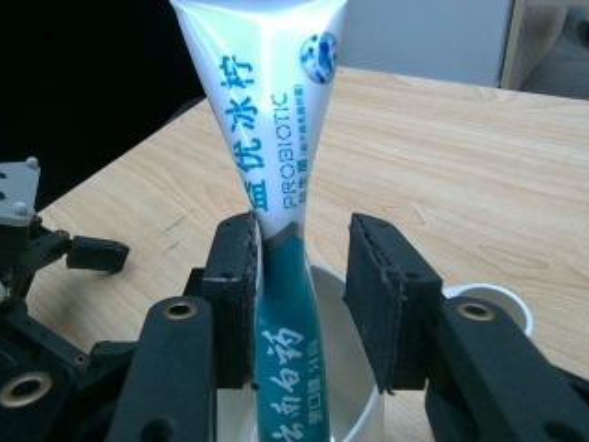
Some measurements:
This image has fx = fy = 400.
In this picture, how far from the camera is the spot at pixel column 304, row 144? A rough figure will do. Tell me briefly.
It's roughly 87 mm from the lens.
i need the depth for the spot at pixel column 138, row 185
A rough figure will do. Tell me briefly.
Roughly 372 mm.
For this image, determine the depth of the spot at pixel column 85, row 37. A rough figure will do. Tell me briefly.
I'd say 1158 mm.
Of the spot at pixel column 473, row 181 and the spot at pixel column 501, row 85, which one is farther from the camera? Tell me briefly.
The spot at pixel column 501, row 85.
